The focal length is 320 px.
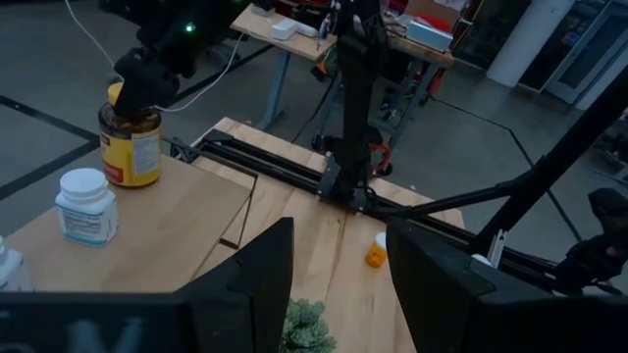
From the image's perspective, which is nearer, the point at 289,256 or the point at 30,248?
the point at 289,256

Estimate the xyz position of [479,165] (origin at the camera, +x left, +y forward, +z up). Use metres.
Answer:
(-1.777, 3.443, 0.157)

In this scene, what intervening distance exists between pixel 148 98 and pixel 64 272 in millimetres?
203

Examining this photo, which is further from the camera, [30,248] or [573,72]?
[573,72]

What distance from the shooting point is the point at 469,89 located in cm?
561.3

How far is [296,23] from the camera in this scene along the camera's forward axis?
2.25 m

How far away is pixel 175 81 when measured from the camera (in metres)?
0.32

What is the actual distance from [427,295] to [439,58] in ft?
7.77

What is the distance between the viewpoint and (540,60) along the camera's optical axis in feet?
19.08

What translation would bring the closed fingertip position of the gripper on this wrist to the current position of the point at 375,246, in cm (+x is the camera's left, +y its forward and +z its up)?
(-11.2, 54.5, -11.9)

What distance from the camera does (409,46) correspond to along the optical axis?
2155mm

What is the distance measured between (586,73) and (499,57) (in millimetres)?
1591

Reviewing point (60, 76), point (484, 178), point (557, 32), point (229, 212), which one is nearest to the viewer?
point (229, 212)

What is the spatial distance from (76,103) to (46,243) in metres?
2.25

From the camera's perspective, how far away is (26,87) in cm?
206.1

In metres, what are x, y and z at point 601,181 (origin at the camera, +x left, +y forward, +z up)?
(-3.888, 4.275, -0.030)

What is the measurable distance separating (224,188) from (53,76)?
2.58 metres

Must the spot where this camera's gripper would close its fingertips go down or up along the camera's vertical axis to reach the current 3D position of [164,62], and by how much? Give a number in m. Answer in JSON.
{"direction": "up", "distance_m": 0.140}

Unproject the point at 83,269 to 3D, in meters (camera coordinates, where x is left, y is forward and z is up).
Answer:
(0.250, 0.339, -0.096)

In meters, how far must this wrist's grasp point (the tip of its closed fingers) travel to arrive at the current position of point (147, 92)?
0.31

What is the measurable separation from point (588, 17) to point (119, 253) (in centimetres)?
742.0

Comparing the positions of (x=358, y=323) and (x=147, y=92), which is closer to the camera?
(x=147, y=92)

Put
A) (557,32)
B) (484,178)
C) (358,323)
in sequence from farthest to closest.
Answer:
1. (557,32)
2. (484,178)
3. (358,323)

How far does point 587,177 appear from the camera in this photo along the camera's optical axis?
13.804 feet

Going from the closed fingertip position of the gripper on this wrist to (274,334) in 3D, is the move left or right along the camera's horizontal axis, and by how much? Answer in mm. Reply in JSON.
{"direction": "left", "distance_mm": 20}

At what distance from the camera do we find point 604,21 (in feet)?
17.35

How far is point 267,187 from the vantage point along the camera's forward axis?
76.7 cm
